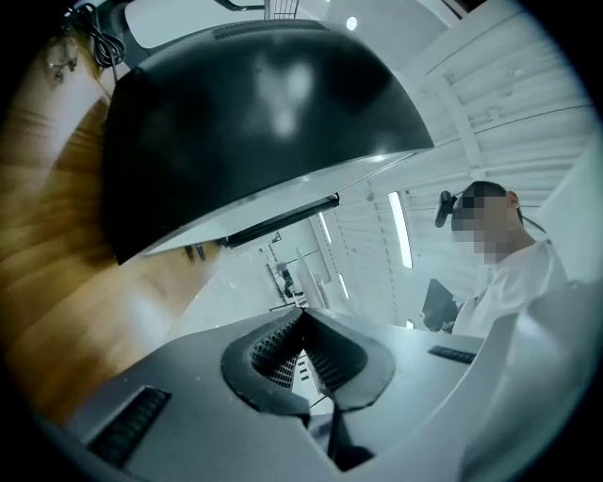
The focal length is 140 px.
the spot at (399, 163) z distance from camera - 208.6 cm
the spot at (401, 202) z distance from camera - 236.9 cm
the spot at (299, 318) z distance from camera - 9.6 cm
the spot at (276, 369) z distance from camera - 7.2 cm
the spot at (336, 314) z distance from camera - 9.1 cm
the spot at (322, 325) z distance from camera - 8.1 cm
